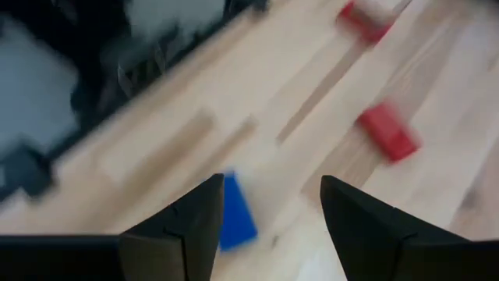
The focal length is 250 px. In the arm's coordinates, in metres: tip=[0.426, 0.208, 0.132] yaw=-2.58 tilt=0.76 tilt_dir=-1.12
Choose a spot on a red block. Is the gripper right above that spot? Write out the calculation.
Red block: at (387, 133)
Spot straight below the gripper: (247, 216)
Gap right in the image: about 0.151 m
Gap up in the image: about 0.088 m
Image right, in the arm's axes = (cos(yaw), sin(yaw)) = (cos(-2.58), sin(-2.58)) = (-0.846, -0.533)
Image up, in the arm's axes = (-sin(yaw), cos(yaw)) = (0.533, -0.846)
Move = gap right * image right + gap up * image up = 0.151 * (-0.846, -0.533) + 0.088 * (0.533, -0.846) = (-0.081, -0.155) m
Target = tip + move = (0.426, 0.208) + (-0.081, -0.155) = (0.345, 0.053) m
Distance to move = sqrt((-0.081)^2 + (-0.155)^2) = 0.175 m
Lined up (within 0.02 m)? 0.175 >= 0.02, so no
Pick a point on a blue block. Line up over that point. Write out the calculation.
Blue block: at (234, 212)
Spot straight below the gripper: (247, 216)
Gap right in the image: about -0.012 m
Gap up in the image: about 0.004 m
Image right, in the arm's axes = (cos(yaw), sin(yaw)) = (cos(-2.58), sin(-2.58)) = (-0.846, -0.533)
Image up, in the arm's axes = (-sin(yaw), cos(yaw)) = (0.533, -0.846)
Move = gap right * image right + gap up * image up = -0.012 * (-0.846, -0.533) + 0.004 * (0.533, -0.846) = (0.012, 0.003) m
Target = tip + move = (0.426, 0.208) + (0.012, 0.003) = (0.438, 0.211) m
Distance to move = sqrt(0.012^2 + 0.003^2) = 0.012 m
Lined up to begin with (within 0.02 m)? 0.012 < 0.02, so yes
